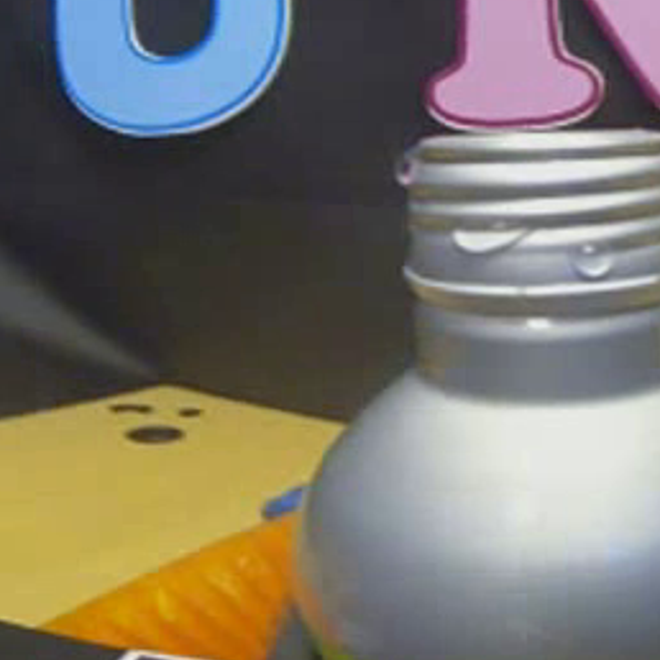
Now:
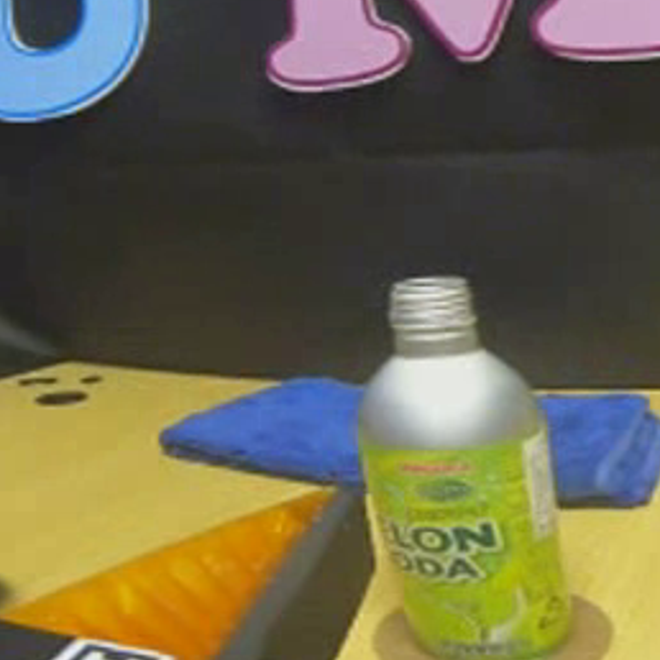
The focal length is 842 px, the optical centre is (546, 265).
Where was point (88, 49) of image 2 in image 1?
[218, 60]
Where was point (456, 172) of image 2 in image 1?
hidden
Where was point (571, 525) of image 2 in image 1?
out of view
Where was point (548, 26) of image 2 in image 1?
out of view
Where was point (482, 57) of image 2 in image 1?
out of view
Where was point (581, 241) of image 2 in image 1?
out of view
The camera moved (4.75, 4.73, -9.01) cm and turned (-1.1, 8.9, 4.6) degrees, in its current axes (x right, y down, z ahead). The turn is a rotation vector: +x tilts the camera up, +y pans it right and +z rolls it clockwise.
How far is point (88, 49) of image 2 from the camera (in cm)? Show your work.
Match in image 1: (218, 60)
Lens distortion: too large to triangulate
Depth by eye ≈ 65.7 cm
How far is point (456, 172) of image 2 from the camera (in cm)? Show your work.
Match in image 1: hidden, so can't triangulate
Depth by eye ≈ 62.9 cm
